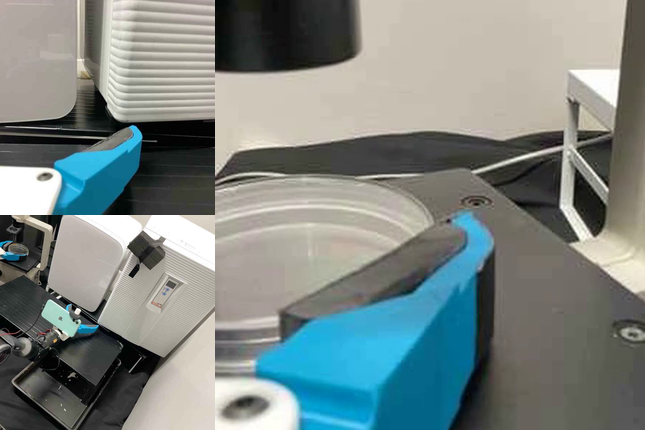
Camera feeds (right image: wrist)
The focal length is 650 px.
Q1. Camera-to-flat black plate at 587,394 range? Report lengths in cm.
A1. The camera is 17.0 cm from the flat black plate at 587,394.

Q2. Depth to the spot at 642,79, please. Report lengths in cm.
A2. I'd estimate 21.1 cm.

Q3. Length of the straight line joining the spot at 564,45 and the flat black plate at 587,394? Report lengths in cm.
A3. Roughly 77.8 cm in a straight line.

